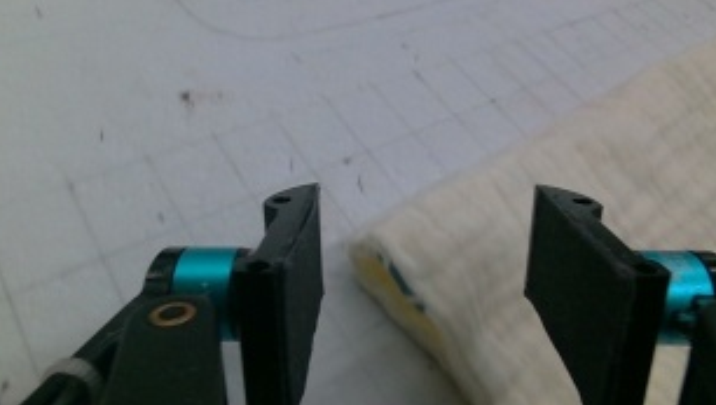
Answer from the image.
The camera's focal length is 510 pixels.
how far is it the cloth @ (679, 211) to the spot at pixel (69, 155)
I need it in centimeters.

19.8 cm

Report the point-to-point distance between the spot at pixel (272, 174) and the spot at pixel (319, 150). I need it in centimeters.

1.7 cm

I want to know how far the cloth @ (679, 211) is from the camera. I need it in centimeters.

17.8 cm

I'm trying to figure out how much farther back the spot at pixel (272, 174) is than the spot at pixel (57, 279). Any idea? I need it in centimeters.

3.0 cm

How much more remote from the camera is the spot at pixel (539, 31) than the spot at pixel (319, 150)? I need it in centimeters.

6.9 cm

Pick the farther one: the spot at pixel (69, 155) or the spot at pixel (59, 50).

the spot at pixel (59, 50)

Find the depth of the spot at pixel (122, 92). I need it in centimeters.

15.4 cm

